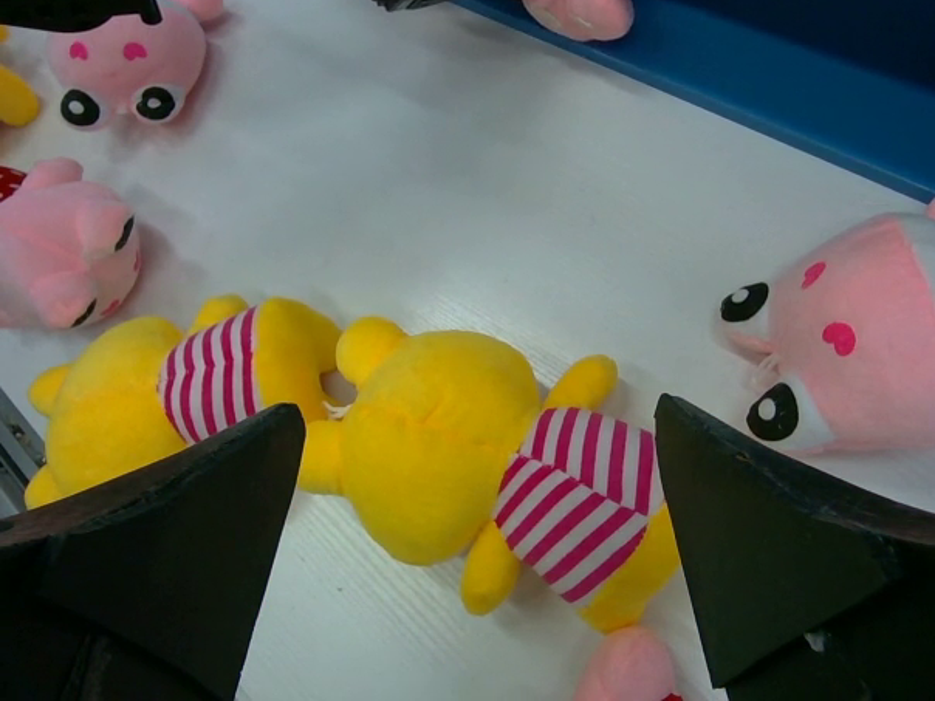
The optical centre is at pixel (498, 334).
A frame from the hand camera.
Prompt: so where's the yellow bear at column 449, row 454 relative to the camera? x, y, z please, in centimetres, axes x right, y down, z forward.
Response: (-2.2, 5.4, 27.8)

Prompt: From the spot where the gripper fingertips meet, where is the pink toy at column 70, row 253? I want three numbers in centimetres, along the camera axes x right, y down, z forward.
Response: (-27.3, -7.2, 24.4)

